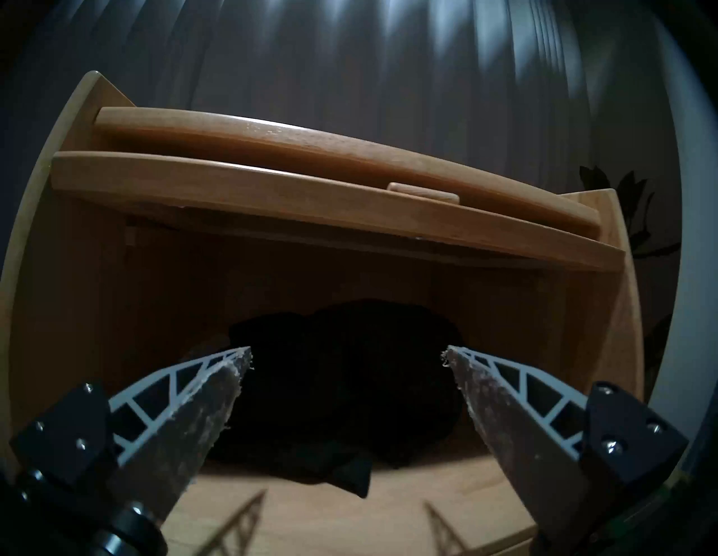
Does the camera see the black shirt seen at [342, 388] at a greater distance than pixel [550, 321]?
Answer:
No
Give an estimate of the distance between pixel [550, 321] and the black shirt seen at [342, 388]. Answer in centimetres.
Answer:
22.0
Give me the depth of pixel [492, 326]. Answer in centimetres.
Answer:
32.6
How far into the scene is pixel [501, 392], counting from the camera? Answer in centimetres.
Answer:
7.4
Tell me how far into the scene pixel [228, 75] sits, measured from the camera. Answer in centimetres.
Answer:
87.0
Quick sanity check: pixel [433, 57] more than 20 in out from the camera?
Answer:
Yes
